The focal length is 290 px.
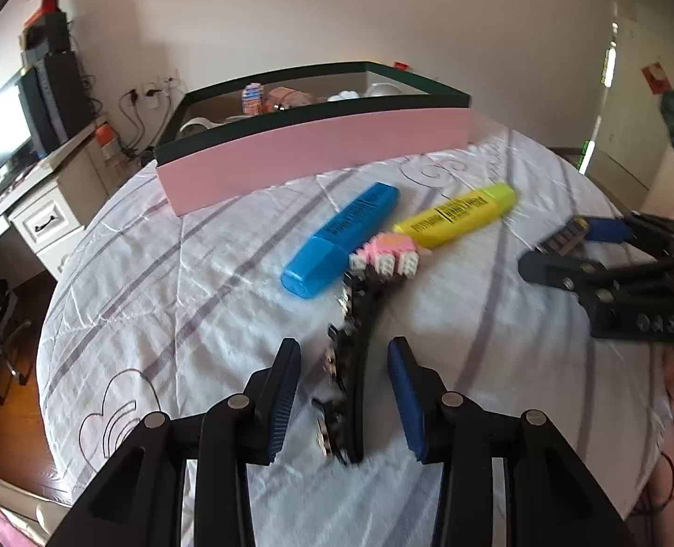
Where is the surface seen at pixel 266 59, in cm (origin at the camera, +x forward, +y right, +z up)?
(93.9, -29.9, 89.8)

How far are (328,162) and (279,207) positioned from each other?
2.40 inches

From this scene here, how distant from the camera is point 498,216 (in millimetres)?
174

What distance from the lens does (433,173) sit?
0.214 metres

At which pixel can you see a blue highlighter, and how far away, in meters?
(342,240), 0.147 meters

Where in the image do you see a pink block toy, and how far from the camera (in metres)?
(387,257), 0.134 metres

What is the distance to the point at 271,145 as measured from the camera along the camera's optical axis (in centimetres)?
19.0

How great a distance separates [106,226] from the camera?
19.6cm

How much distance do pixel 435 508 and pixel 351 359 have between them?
0.068 metres

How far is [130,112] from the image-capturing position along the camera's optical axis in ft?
2.782

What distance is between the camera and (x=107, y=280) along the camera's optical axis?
151 millimetres

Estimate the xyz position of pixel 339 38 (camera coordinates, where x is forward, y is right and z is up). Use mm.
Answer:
(956, 7, 1033)

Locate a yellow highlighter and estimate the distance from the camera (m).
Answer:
[456, 212], 0.161 m

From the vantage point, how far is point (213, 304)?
0.138 m

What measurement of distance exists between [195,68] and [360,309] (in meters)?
1.275

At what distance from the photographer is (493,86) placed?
130.8 centimetres

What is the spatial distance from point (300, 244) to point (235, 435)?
0.385ft

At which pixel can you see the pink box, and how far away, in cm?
(309, 151), 20.5 cm

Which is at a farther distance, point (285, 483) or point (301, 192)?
point (301, 192)

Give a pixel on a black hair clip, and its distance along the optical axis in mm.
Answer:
[351,367], 106 mm

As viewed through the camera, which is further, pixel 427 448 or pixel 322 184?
pixel 322 184

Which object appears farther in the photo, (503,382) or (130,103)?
(130,103)
